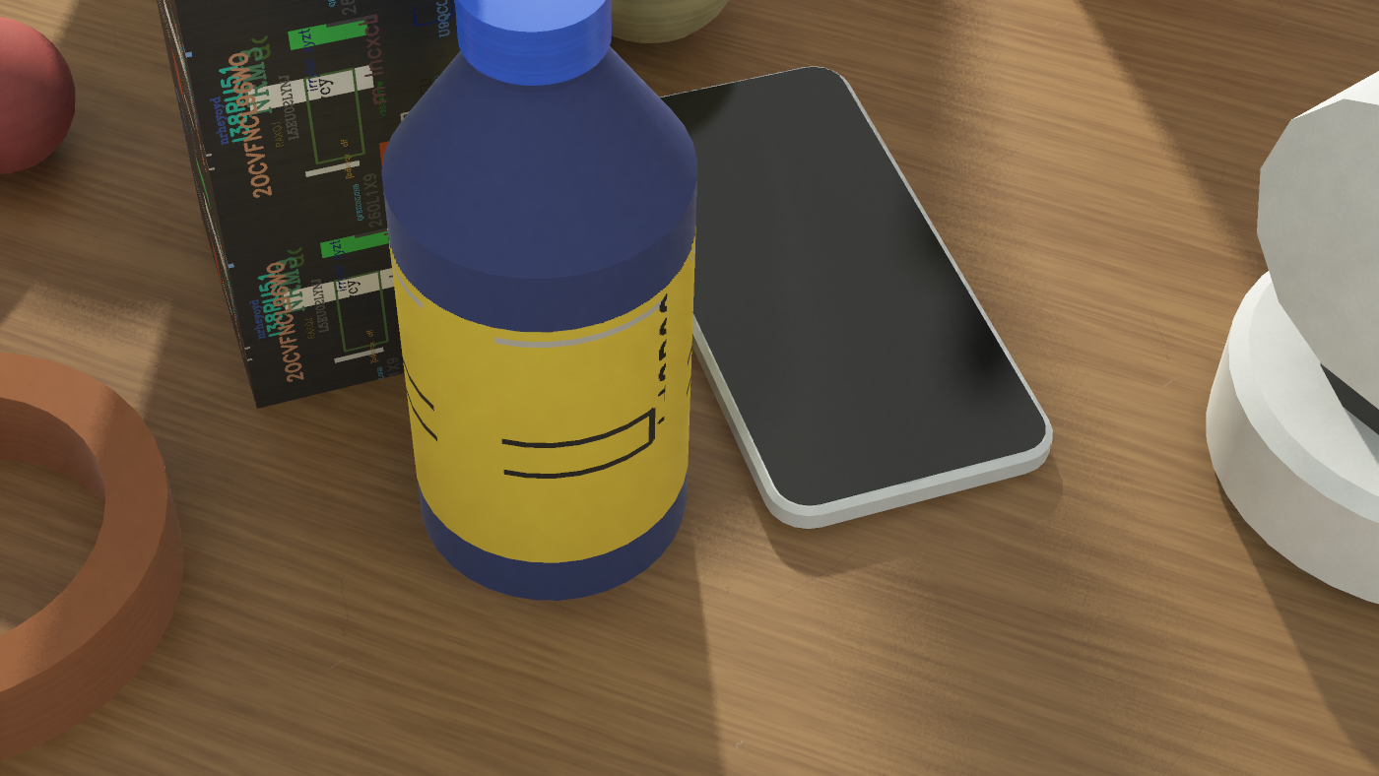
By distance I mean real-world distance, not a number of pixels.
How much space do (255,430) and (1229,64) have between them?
0.310 meters

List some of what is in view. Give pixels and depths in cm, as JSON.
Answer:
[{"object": "bottle", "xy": [545, 301], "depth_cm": 42.1}]

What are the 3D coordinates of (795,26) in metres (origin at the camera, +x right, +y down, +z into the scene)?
(0.032, -0.110, 0.641)

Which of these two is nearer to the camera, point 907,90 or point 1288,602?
point 1288,602

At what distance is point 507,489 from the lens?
1.533 ft

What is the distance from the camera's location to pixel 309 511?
51.3 cm

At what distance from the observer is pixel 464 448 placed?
46.3cm

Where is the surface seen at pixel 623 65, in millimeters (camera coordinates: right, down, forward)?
(-13, -65, 424)

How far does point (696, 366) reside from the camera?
0.547 metres

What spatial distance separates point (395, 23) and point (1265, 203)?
0.196 m

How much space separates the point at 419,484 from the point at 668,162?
0.117 m

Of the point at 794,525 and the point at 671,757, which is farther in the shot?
the point at 794,525

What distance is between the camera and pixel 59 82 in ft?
1.876

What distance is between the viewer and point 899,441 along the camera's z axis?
52.1 cm

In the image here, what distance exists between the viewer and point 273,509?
513 mm

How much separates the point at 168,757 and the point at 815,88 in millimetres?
268

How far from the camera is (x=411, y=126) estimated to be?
429 mm

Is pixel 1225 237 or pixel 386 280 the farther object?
pixel 1225 237
